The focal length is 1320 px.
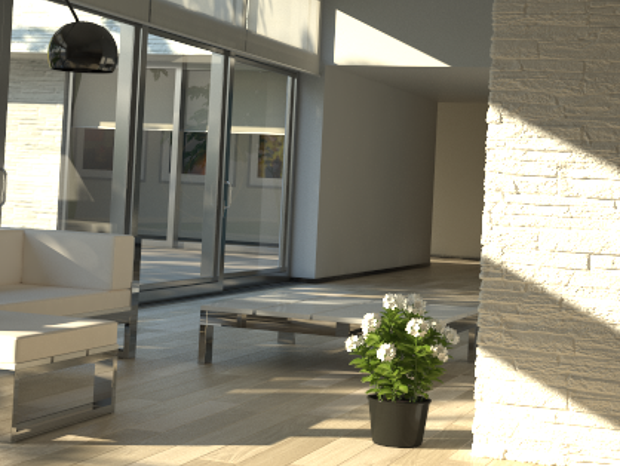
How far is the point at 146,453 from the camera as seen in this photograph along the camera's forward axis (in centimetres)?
458

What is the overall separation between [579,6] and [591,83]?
0.28 meters

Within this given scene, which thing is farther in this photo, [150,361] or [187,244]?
[187,244]

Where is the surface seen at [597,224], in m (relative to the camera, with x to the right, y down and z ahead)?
(1.02, -0.03, 4.69)

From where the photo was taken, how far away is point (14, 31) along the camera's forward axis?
7947mm

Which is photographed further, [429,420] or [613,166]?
[429,420]

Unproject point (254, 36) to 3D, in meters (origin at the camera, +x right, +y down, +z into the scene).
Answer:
(-0.49, -1.73, 11.45)

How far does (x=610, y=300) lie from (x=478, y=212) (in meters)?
15.4

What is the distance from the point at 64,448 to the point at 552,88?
214 centimetres

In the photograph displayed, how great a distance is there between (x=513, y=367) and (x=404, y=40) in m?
8.41

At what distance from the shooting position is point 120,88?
30.5ft

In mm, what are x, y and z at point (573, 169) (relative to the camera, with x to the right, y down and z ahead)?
(942, -227, 4722)

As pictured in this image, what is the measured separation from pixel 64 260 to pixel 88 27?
6.33 ft

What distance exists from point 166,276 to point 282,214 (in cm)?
285

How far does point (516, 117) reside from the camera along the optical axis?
15.7 ft

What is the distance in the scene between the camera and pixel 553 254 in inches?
187

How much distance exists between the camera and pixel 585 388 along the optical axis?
15.5 ft

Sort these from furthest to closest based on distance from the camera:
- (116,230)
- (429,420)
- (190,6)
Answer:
(190,6)
(116,230)
(429,420)

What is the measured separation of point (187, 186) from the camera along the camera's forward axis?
10705mm

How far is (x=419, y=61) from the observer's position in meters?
12.8

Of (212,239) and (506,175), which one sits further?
(212,239)

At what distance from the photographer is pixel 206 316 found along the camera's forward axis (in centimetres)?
689

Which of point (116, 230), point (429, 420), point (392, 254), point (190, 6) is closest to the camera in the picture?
point (429, 420)
